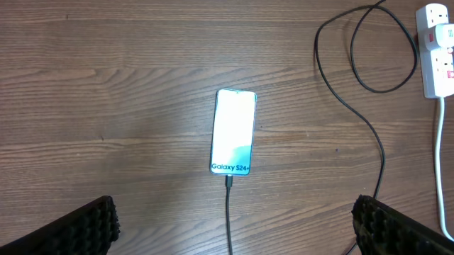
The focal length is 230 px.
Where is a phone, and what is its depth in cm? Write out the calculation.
Pixel: (235, 101)
Edge pixels: (229, 174), (237, 90)
Apparent span = sqrt((237 - 229)^2 + (174 - 90)^2) = 84 px
Real span: about 15.8 cm
Distance = focal length * real span / apparent span = 230 * 15.8 / 84 = 43.3 cm
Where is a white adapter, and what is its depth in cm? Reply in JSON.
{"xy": [435, 36], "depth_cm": 47.8}
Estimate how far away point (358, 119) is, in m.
0.493
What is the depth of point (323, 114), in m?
0.477
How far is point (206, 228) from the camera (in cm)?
42.5
